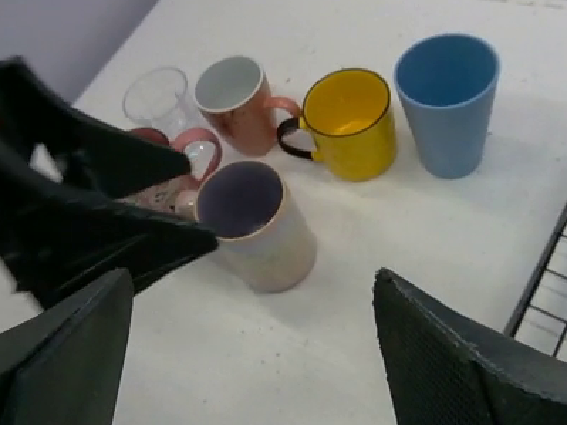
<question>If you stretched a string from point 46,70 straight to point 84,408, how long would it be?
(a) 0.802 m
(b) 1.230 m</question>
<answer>(a) 0.802 m</answer>
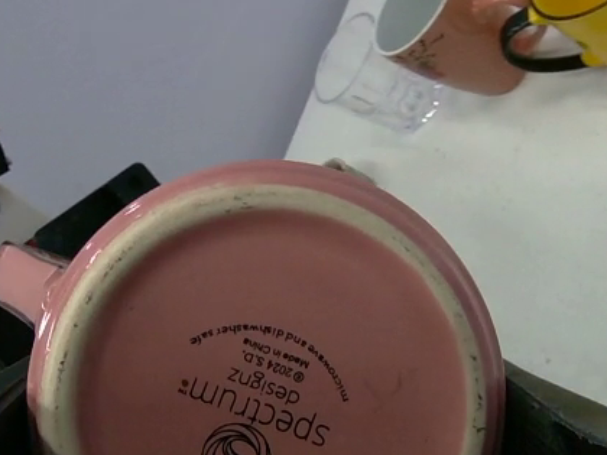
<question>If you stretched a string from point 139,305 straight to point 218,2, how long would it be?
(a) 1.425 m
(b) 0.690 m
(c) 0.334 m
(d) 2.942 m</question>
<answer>(b) 0.690 m</answer>
